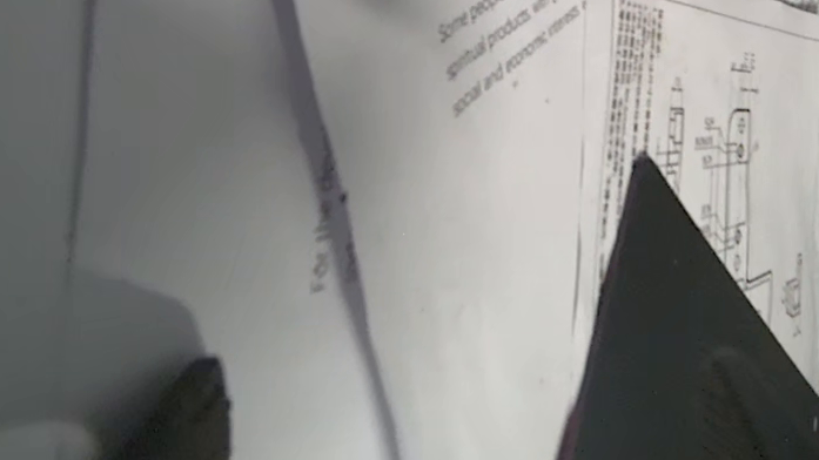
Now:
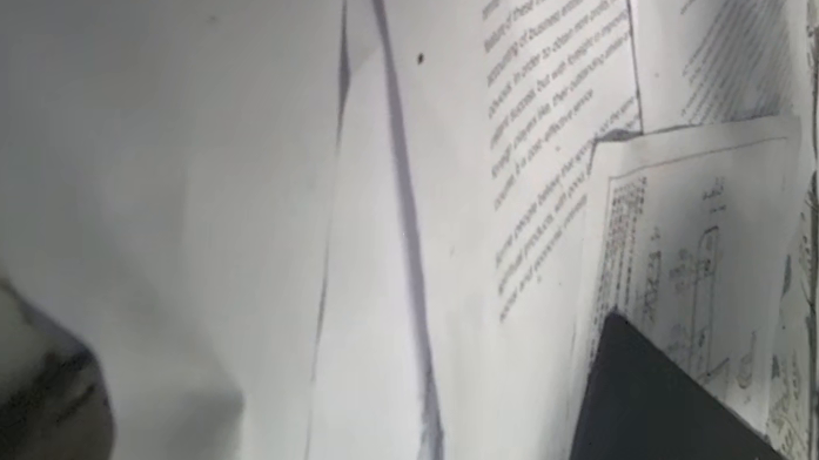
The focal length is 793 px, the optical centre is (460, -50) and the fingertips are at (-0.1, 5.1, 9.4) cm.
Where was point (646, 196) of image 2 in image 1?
[663, 33]
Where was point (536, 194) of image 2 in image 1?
out of view
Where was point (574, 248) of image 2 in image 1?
[567, 60]
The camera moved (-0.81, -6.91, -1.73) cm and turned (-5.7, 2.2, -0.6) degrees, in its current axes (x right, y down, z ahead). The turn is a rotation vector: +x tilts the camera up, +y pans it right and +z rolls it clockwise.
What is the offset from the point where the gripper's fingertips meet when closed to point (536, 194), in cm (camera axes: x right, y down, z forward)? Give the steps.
Match in image 1: out of view, so can't triangulate
Depth by eye: about 18.5 cm
Right of the camera: about 1.8 cm
Down from the camera: about 5.3 cm
Offset = (right, down, depth) - fingertips = (1.8, 5.3, 18.5) - (-0.1, 5.1, 9.4) = (1.9, 0.2, 9.1) cm
Between the fingers? no
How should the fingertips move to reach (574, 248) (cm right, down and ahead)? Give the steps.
Match in image 1: (567, 60)
Lens distortion: small
Corrected for the turn = (567, 60) rotated by (5.7, -2.2, 0.6) degrees = (535, -19)
Disparity in y = -19 - 248 = -267 px
Pixels from centre = -19 - (-50) = 31 px
Depth = (focal length * move down - pixels from centre * move ahead) / disparity = (793 * (-6.91) - 31 * (-1.73)) / (-267) = (-5479.63 - (-53.63)) / (-267) = -5426 / (-267) = 20.3 cm
Right of the camera: about 2.9 cm
Down from the camera: about 7.1 cm
Offset = (right, down, depth) - fingertips = (2.9, 7.1, 20.3) - (-0.1, 5.1, 9.4) = (3.0, 2.0, 10.9) cm
Between the fingers? no
